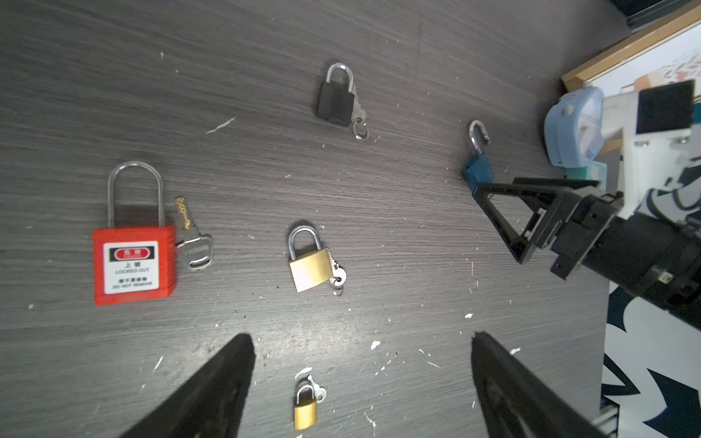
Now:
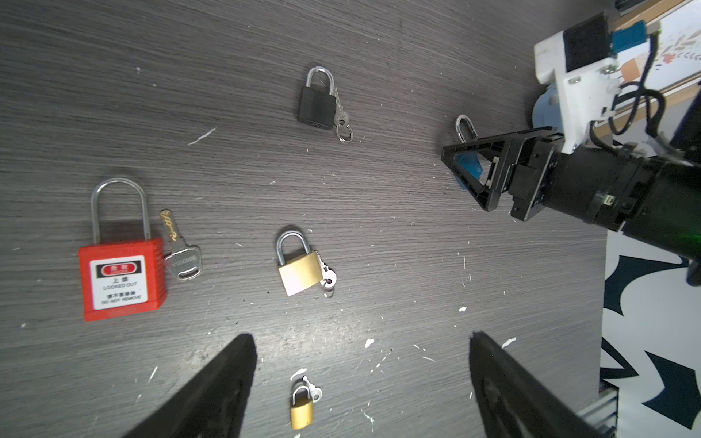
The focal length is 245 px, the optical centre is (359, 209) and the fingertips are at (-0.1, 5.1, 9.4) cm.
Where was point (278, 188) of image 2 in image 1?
[293, 182]
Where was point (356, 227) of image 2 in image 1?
[368, 227]
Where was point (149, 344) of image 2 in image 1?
[156, 333]
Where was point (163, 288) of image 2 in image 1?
[174, 276]
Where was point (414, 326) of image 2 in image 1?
[420, 330]
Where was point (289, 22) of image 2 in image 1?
[312, 18]
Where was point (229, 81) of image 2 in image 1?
[250, 72]
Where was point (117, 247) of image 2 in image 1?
[131, 231]
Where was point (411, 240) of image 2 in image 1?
[421, 243]
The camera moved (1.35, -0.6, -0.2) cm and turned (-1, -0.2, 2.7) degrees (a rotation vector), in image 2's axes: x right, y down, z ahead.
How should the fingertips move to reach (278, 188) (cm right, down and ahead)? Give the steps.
In image 1: (293, 182)
Lens distortion: small
Corrected for the turn = (293, 182) rotated by (1, 0.2, -2.7) degrees = (292, 181)
Shift in x = 292 - 278 = 14 px
Pixels from centre = 292 - 359 = -67 px
Depth = (focal length * move right - pixels from centre * move ahead) / shift = (245 * 1.35 - (-67) * (-0.2)) / 14 = (330.75 - 13.4) / 14 = 317.35 / 14 = 22.7 cm
Right of the camera = (x - centre x) * depth / focal length = (278 - 359) * 22.7 / 245 = -7.5 cm
Down from the camera = (y - centre y) * depth / focal length = (188 - 209) * 22.7 / 245 = -1.9 cm
From the fingertips = (right, down, depth) - fingertips = (-7.5, -1.9, 22.7) - (-0.1, 5.1, 9.4) = (-7.4, -7.0, 13.3) cm
Between the fingers? no
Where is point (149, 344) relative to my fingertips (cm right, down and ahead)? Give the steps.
In image 1: (156, 333)
Lens distortion: small
Corrected for the turn = (156, 333) rotated by (1, 0.2, -2.7) degrees = (165, 337)
Shift in x = 165 - 149 = 16 px
Pixels from centre = 165 - 359 = -194 px
Depth = (focal length * move right - pixels from centre * move ahead) / shift = (245 * 1.35 - (-194) * (-0.2)) / 16 = (330.75 - 38.8) / 16 = 291.95 / 16 = 18.2 cm
Right of the camera ~ -15.7 cm
Down from the camera ~ 9.4 cm
From the fingertips = (right, down, depth) - fingertips = (-15.7, 9.4, 18.2) - (-0.1, 5.1, 9.4) = (-15.6, 4.3, 8.8) cm
Between the fingers? no
